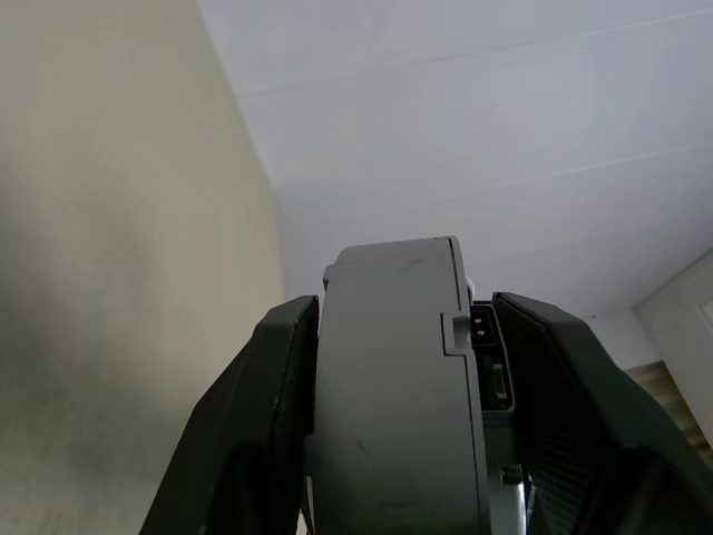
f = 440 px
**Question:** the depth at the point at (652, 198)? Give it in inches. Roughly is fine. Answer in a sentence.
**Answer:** The point at (652, 198) lies at roughly 36 in from the camera.

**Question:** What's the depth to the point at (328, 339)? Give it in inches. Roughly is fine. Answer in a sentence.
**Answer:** The point at (328, 339) lies at roughly 3 in from the camera.

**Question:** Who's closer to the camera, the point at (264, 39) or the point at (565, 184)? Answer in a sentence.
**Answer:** Measured from the camera, the closer of the point at (264, 39) and the point at (565, 184) is the point at (264, 39).

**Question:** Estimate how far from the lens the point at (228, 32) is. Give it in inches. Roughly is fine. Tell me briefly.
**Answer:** The depth of the point at (228, 32) is 20 in.

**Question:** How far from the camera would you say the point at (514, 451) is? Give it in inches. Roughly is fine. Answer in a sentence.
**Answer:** Looking through the camera, the point at (514, 451) is about 3 in away.

